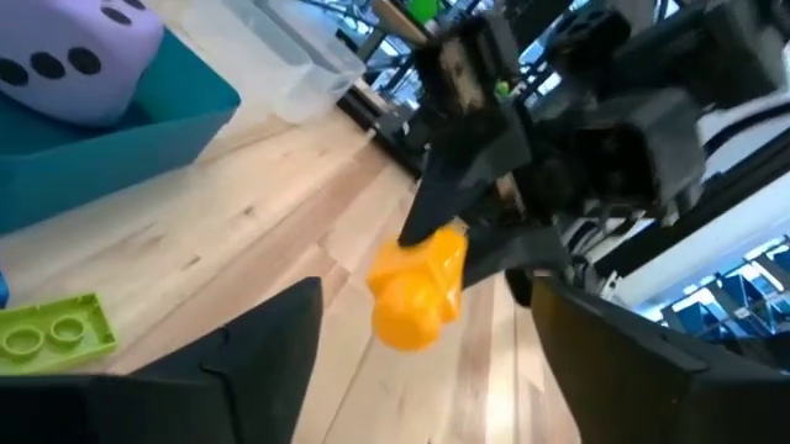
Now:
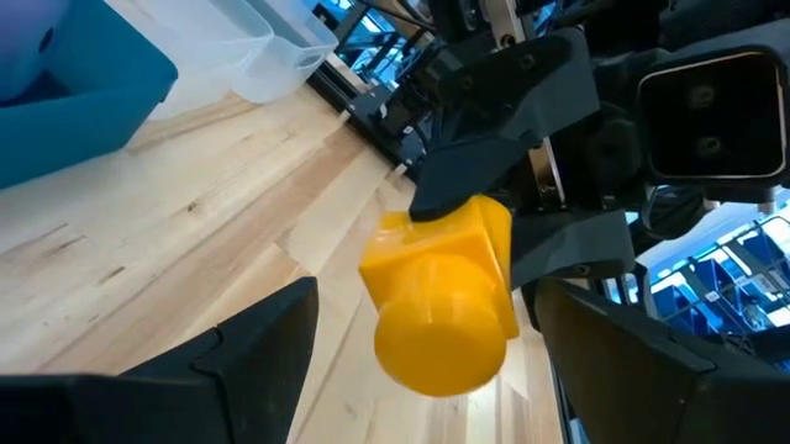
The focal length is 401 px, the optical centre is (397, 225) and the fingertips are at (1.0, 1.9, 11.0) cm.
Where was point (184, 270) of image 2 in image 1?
[245, 262]
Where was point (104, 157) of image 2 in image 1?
[179, 169]
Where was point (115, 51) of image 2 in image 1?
[191, 84]
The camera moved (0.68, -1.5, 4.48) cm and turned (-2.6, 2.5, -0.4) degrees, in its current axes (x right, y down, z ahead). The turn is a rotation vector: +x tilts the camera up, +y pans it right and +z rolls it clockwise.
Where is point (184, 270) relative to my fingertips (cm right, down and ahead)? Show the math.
In image 1: (245, 262)
Lens distortion: small
With the camera's turn undone = (245, 262) rotated by (2.6, -2.5, 0.4) degrees = (225, 243)
Disparity in x = 225 - 184 = 41 px
Pixels from centre = 225 - 397 = -172 px
Depth = (focal length × move right - pixels from centre × move ahead) / disparity = (401 × 0.68 - (-172) × 4.48) / 41 = (272.68 - (-770.56)) / 41 = 1043.24 / 41 = 25.4 cm
Right of the camera = (x - centre x) × depth / focal length = (184 - 397) × 25.4 / 401 = -13.5 cm
Down from the camera = (y - centre y) × depth / focal length = (270 - 225) × 25.4 / 401 = 2.9 cm
Offset = (right, down, depth) - fingertips = (-13.5, 2.9, 25.4) - (1.0, 1.9, 11.0) = (-14.5, 1.0, 14.4) cm
Is that point where the fingertips would close? no
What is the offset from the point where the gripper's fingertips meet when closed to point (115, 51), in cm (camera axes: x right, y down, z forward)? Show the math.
In image 1: (191, 84)
Lens distortion: small
With the camera's turn undone = (191, 84) rotated by (2.6, -2.5, 0.4) degrees = (166, 58)
Disparity in x = 166 - 115 = 51 px
Pixels from centre = 166 - 397 = -231 px
Depth = (focal length × move right - pixels from centre × move ahead) / disparity = (401 × 0.68 - (-231) × 4.48) / 51 = (272.68 - (-1034.88)) / 51 = 1307.56 / 51 = 25.6 cm
Right of the camera ≈ -18.3 cm
Down from the camera ≈ -11.3 cm
Offset = (right, down, depth) - fingertips = (-18.3, -11.3, 25.6) - (1.0, 1.9, 11.0) = (-19.3, -13.2, 14.6) cm
Is that point where the fingertips would close? no
